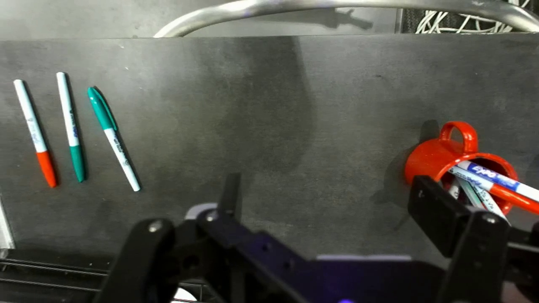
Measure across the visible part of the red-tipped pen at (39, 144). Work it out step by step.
Actual span ≈ 14.1 cm
Opposite edges: (18, 79), (53, 188)
Span in the image = √((53 − 18)² + (188 − 79)²) = 114 px
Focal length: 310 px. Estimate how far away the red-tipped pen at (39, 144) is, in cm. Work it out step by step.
Depth = focal length × actual span / span in the image = 310 × 14.1 / 114 = 38.3 cm
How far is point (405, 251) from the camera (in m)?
0.440
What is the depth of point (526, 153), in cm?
39.1
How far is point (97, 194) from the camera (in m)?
0.417
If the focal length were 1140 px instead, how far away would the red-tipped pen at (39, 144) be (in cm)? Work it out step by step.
Depth = focal length × actual span / span in the image = 1140 × 14.1 / 114 = 141.0 cm
